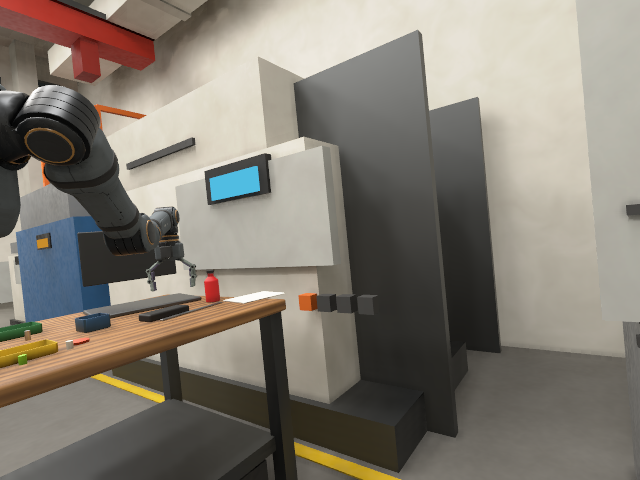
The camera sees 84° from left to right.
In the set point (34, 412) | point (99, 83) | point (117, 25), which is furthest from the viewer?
point (99, 83)

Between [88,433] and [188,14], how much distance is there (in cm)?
507.4

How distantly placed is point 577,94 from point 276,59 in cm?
325.8

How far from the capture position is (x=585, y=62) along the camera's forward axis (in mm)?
1052

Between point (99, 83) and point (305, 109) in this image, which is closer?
point (305, 109)

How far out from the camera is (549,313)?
2.92 m

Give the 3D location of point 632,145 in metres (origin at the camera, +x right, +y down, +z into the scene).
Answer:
(0.886, -0.268, 1.004)

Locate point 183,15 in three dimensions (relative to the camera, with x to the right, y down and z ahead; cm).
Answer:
(-188.0, -309.1, 487.7)

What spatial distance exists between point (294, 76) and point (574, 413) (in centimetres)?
263.6

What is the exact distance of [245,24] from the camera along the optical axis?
4706 mm

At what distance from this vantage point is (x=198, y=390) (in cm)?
254.8

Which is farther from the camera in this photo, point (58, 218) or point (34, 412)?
point (58, 218)

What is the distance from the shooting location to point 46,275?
13.958 feet

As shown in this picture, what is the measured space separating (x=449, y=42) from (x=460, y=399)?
298.9 cm

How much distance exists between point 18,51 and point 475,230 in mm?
8669

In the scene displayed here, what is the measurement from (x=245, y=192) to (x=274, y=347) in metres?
0.94

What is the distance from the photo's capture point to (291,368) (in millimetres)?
2067

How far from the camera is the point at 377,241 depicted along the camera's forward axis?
2.06 metres

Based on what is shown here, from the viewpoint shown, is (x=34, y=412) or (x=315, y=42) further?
(x=315, y=42)

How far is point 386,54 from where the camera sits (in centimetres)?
194.8

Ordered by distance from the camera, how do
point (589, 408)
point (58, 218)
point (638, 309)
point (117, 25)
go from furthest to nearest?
point (117, 25)
point (58, 218)
point (589, 408)
point (638, 309)

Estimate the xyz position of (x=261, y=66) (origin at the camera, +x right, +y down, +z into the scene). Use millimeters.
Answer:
(-348, -1031, 2105)

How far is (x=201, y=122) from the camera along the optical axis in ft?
7.98
